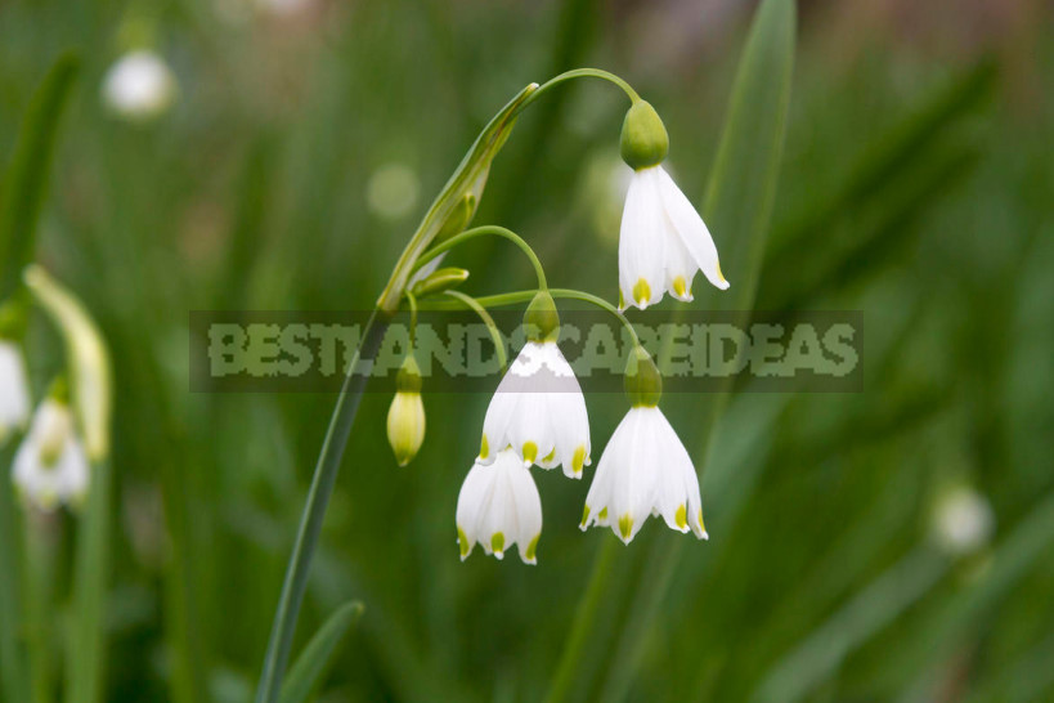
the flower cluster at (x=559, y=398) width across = 4.4 cm
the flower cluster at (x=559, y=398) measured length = 6.1 cm
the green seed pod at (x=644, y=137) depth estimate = 20.4 cm
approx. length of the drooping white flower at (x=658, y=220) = 2.7 cm
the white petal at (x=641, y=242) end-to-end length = 1.8 cm
